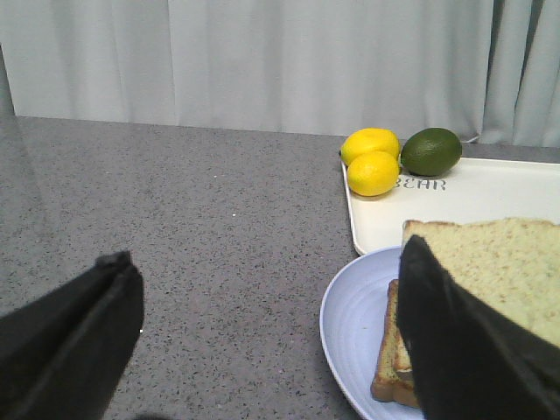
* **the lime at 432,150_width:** 7.9 centimeters
